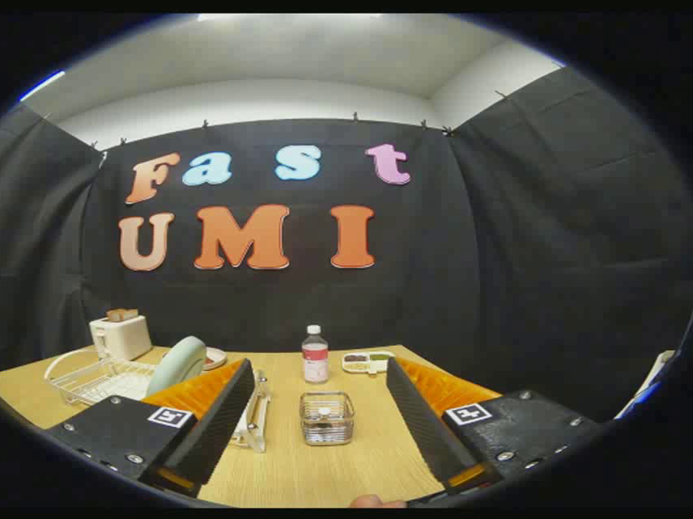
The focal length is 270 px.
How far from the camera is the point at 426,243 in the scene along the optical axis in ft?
3.096

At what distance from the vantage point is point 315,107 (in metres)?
1.192

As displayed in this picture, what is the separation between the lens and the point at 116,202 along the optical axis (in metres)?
0.755

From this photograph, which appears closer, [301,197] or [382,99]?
[301,197]

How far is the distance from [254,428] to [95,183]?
50.29 inches

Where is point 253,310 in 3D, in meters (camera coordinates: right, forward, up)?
(-0.302, 0.817, -0.190)

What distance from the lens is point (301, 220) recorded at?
0.873 meters

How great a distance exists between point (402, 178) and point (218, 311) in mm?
865

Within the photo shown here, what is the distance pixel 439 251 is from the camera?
0.940 meters

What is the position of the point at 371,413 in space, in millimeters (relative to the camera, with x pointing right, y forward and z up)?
(57, 419, -330)

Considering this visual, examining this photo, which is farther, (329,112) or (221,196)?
(329,112)

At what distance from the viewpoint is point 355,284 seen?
34.87 inches

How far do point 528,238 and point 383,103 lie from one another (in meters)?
1.152

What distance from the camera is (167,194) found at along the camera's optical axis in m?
0.800

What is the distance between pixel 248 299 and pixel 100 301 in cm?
66.9

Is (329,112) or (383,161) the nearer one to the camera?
(383,161)

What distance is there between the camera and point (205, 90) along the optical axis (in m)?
1.061

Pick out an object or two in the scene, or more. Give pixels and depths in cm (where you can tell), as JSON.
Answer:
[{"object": "clear plastic bottle", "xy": [315, 356]}, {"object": "pale wooden worktop", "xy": [305, 475]}, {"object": "small round dish", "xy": [214, 358], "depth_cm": 64.4}, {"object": "cream toaster", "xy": [121, 335], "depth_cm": 50.7}, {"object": "pale green round plate", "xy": [177, 364]}, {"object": "small clear square basket", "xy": [326, 417]}]
